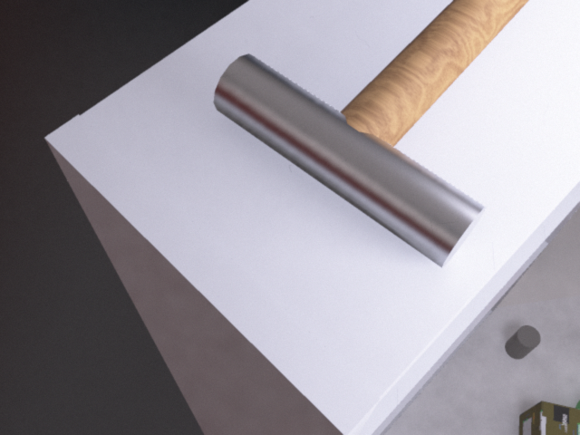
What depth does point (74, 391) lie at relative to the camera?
62.31 inches

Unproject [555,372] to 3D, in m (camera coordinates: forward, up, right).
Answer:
(0.905, -0.221, 0.379)

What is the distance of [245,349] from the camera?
23.6cm

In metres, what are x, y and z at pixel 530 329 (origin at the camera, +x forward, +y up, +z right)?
(0.877, -0.155, 0.333)

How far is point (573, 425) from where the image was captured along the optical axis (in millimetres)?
786

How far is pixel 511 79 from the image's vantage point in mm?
281

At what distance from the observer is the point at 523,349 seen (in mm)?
875

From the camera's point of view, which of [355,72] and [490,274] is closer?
[490,274]

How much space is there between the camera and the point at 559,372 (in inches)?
35.61

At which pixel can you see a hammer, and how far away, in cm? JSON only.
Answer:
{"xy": [374, 126], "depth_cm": 23.7}

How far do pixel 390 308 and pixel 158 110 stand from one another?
0.420 ft

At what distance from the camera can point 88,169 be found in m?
0.254

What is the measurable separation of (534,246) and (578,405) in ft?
1.630

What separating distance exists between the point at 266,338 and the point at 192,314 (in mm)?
62

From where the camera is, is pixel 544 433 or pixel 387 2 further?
pixel 544 433

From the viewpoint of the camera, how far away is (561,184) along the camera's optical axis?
25.5cm

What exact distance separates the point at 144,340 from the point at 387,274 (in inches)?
59.28

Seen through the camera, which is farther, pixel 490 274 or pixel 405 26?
pixel 405 26
